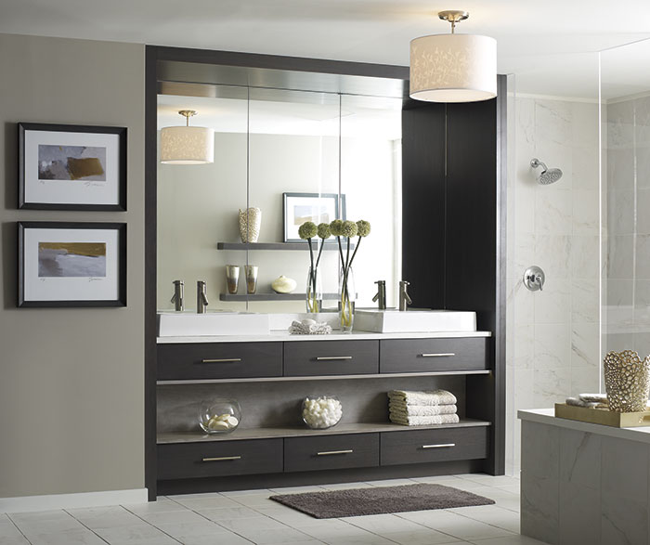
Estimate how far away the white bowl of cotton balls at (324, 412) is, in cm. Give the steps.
Edge pixels: (301, 412), (342, 412)
Actual size ≈ 21.1 cm
Apparent size = 342 − 301 = 41 px
Focal length ≈ 970 px
Depth = focal length × actual size / apparent size = 970 × 21.1 / 41 = 499.2 cm
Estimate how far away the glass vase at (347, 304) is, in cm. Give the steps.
Edge pixels: (348, 268), (348, 332)
Actual size ≈ 36.3 cm
Apparent size = 332 − 268 = 64 px
Depth = focal length × actual size / apparent size = 970 × 36.3 / 64 = 550.2 cm
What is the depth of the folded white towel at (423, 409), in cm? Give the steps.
Edge pixels: (389, 410), (456, 410)
Actual size ≈ 36.5 cm
Apparent size = 456 − 389 = 67 px
Depth = focal length × actual size / apparent size = 970 × 36.5 / 67 = 528.4 cm
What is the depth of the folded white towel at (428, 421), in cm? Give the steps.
Edge pixels: (391, 422), (459, 419)
Actual size ≈ 36.7 cm
Apparent size = √((459 − 391)² + (422 − 419)²) = 68 px
Depth = focal length × actual size / apparent size = 970 × 36.7 / 68 = 523.5 cm
